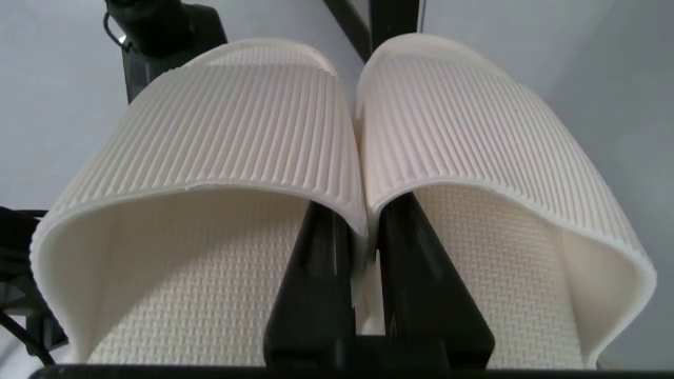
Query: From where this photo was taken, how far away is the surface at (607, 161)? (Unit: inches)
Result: approximately 14.8 in
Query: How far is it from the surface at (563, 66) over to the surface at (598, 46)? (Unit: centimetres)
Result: approximately 3.5 cm
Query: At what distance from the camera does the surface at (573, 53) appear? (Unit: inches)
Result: approximately 15.0 in
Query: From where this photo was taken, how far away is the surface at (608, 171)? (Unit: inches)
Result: approximately 14.7 in
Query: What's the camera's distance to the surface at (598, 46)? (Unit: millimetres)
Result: approximately 364 mm
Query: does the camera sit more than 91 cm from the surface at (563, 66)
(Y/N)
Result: N
